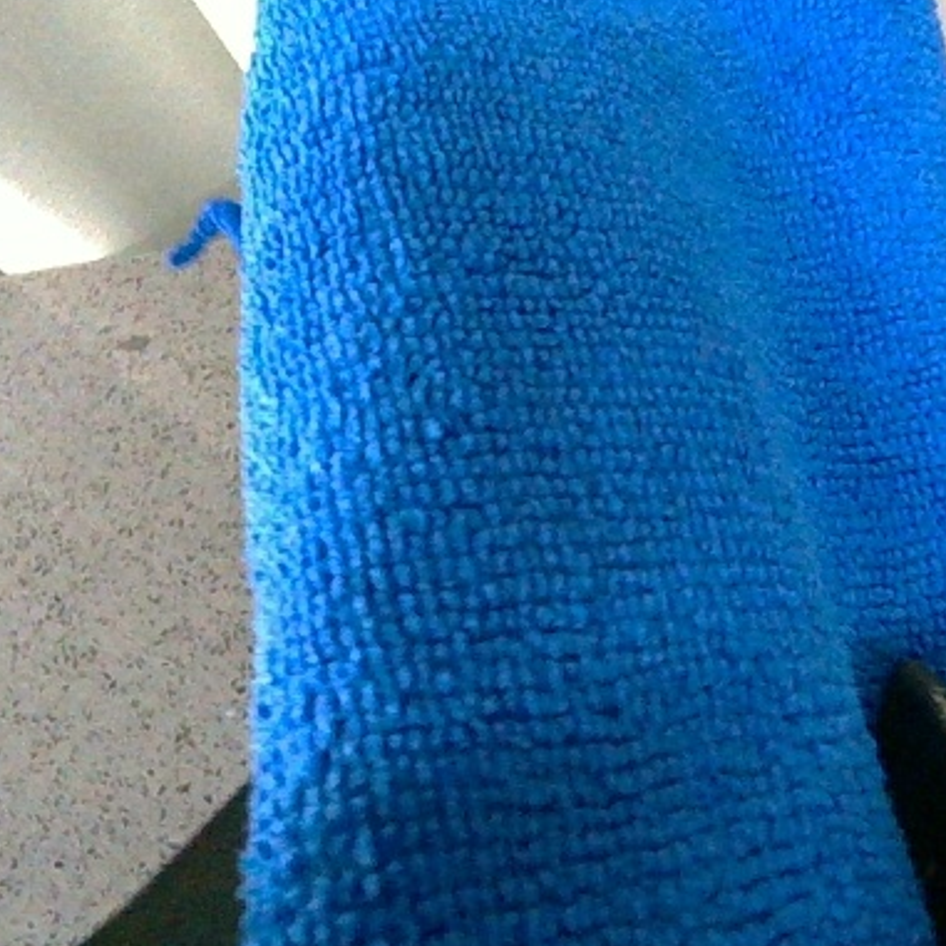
Check whether the towel near (589, 505) sits less than 2 inches away from the jaw tips. Answer yes or no.
Answer: yes
